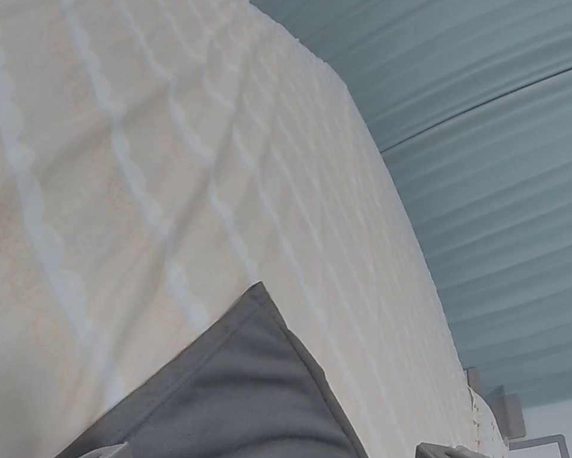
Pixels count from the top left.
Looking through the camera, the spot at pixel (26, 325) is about 4.4 inches away.
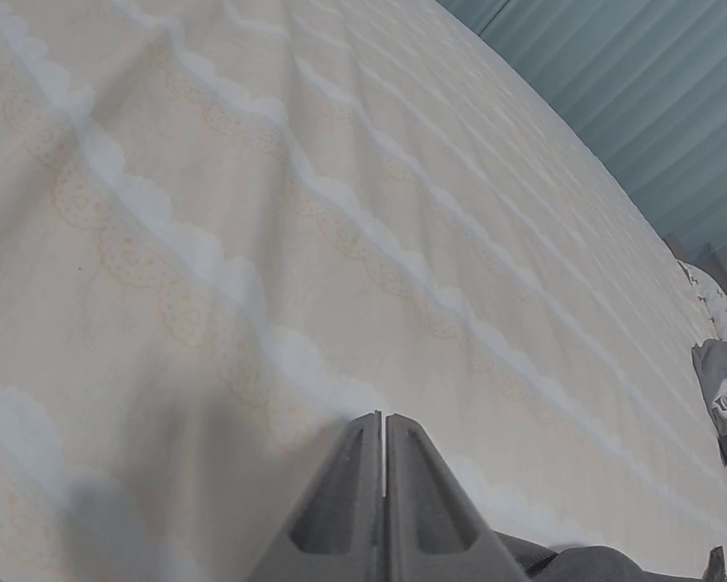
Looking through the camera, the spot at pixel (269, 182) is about 5.5 inches away.
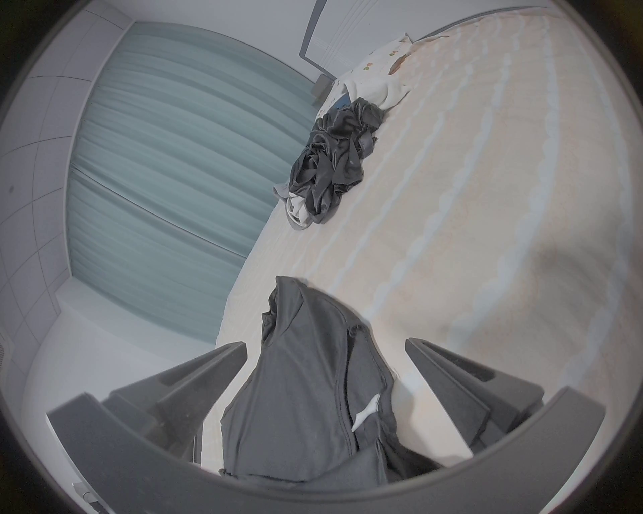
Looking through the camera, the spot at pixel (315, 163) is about 13.8 inches away.
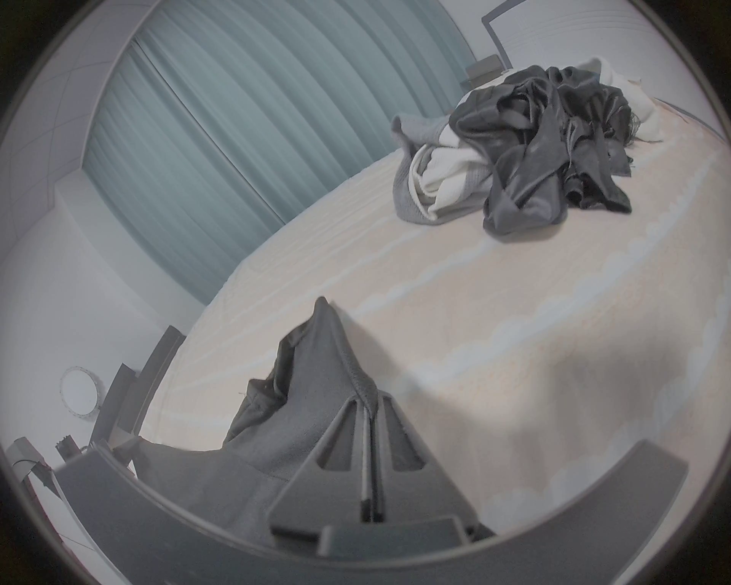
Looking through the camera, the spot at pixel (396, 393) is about 4.3 inches away.
